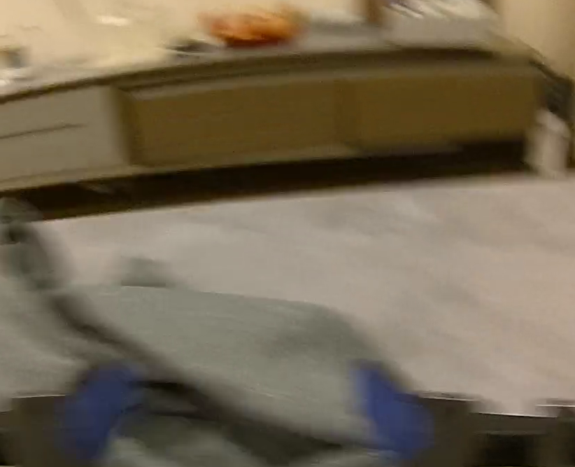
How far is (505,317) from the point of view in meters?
0.344

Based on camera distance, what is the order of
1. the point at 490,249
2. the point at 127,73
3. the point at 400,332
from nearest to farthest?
the point at 400,332 < the point at 490,249 < the point at 127,73

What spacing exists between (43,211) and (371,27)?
117.6 centimetres

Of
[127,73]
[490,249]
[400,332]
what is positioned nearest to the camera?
[400,332]

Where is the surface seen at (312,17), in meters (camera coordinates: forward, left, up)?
(1.652, -0.091, 0.718)

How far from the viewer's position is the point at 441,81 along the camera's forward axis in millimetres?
1441

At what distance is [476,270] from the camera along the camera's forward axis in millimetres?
391

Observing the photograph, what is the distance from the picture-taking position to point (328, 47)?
1.391m

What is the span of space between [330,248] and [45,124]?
4.101ft

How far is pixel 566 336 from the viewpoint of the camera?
326 mm

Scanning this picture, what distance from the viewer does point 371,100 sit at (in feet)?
4.738

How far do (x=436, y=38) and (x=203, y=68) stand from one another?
658 mm

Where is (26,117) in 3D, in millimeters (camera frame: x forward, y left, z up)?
(1371, 749, 349)

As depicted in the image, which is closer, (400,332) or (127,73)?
(400,332)

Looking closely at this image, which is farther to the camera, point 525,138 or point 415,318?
point 525,138

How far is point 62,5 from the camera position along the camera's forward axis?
5.175ft

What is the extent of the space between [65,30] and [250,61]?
583 mm

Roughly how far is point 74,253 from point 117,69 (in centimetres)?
106.0

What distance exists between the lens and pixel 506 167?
5.518 ft

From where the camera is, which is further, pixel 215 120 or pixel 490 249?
pixel 215 120

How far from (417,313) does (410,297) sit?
19 millimetres

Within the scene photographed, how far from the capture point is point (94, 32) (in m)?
1.413

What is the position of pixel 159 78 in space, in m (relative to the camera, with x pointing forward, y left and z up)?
(1.358, 0.340, 0.426)
